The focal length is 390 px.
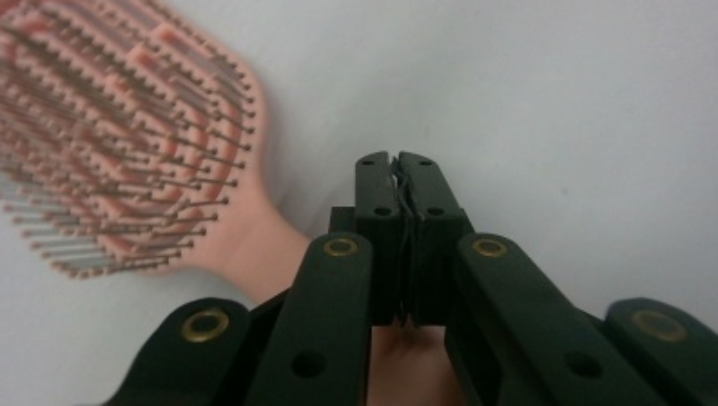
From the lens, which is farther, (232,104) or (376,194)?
(232,104)

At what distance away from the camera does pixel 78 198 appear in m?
0.118

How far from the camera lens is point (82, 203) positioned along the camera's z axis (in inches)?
4.66

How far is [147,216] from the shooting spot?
113 millimetres

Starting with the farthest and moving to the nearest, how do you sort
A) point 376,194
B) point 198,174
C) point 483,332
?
1. point 198,174
2. point 376,194
3. point 483,332

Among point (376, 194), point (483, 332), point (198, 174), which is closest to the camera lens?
point (483, 332)

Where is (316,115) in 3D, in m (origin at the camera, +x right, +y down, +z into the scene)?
(-0.013, -0.027, 0.120)

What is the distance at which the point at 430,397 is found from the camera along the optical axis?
8.3 centimetres

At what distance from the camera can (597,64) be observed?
0.107m

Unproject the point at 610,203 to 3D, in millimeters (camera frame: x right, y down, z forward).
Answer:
(68, 0, 105)

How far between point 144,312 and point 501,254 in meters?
0.105

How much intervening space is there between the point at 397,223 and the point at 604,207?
0.210 feet

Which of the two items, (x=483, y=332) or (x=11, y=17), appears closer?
(x=483, y=332)

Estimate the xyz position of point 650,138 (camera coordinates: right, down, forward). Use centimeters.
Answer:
(7.8, -1.7, 10.4)

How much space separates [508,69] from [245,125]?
75 millimetres

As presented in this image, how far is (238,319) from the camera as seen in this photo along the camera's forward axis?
61mm

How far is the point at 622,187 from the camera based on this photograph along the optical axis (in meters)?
0.104

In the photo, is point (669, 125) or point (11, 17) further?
point (11, 17)

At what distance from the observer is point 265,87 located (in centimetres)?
11.8

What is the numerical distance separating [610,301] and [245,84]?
0.382 ft

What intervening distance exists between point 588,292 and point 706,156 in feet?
0.153

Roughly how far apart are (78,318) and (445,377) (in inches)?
4.85

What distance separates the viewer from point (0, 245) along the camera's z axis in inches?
5.43
